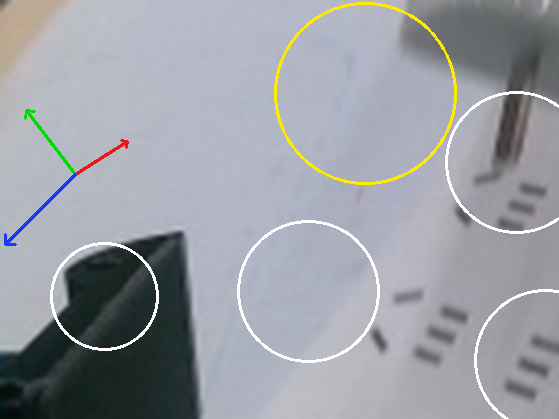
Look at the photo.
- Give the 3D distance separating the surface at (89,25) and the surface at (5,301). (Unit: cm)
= 17.7
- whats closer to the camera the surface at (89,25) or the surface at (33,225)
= surface at (33,225)
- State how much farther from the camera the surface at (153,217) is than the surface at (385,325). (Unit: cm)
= 11.9
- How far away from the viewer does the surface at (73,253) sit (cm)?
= 33.6
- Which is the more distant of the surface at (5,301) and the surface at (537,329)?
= surface at (5,301)
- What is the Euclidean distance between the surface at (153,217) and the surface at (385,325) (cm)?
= 14.1
